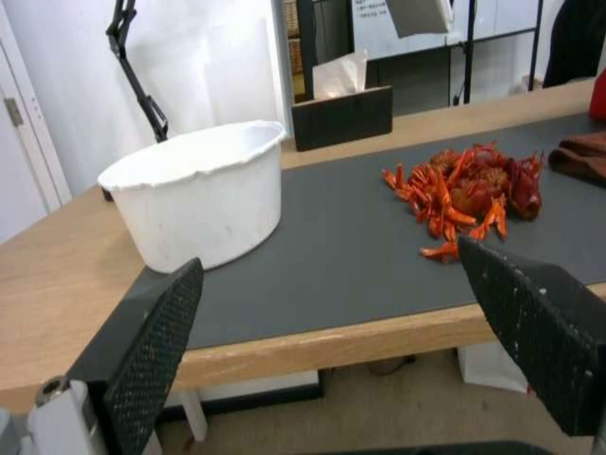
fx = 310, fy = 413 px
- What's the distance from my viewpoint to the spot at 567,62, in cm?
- about 149 cm
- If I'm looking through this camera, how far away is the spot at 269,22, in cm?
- about 75 cm
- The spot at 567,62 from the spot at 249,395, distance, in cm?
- about 187 cm
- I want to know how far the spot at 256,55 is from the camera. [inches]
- about 30 in
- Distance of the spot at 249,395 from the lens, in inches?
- about 45 in
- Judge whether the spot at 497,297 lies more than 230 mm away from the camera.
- nope
